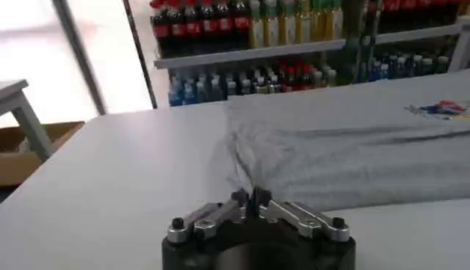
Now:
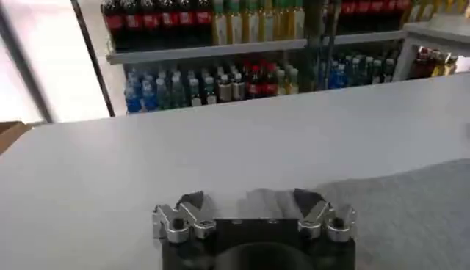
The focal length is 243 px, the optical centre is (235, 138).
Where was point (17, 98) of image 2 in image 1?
[81, 101]
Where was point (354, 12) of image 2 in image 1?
[399, 9]
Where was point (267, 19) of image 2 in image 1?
[304, 21]
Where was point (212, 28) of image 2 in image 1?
[249, 33]
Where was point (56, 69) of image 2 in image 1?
[112, 75]
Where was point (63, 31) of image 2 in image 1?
[119, 41]
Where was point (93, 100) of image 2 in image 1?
[141, 103]
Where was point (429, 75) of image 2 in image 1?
out of view
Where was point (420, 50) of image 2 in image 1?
out of view
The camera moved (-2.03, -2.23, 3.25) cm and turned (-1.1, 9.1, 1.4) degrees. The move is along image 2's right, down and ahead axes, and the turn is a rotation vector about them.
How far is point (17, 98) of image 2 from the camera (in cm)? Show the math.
Same point in image 1: (81, 101)
Lens distortion: small
Without the rotation = (81, 101) rotated by (1.1, -9.1, -1.4) degrees = (19, 96)
Disparity in x = 19 − 17 = 2 px, too small to triangulate
Depth ≈ 160.5 cm
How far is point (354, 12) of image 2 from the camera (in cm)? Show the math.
Same point in image 1: (399, 9)
Lens distortion: small
Without the rotation = (399, 9) rotated by (1.1, -9.1, -1.4) degrees = (346, 11)
Disparity in x = 346 − 354 = -8 px, too small to triangulate
Depth ≈ 114.7 cm
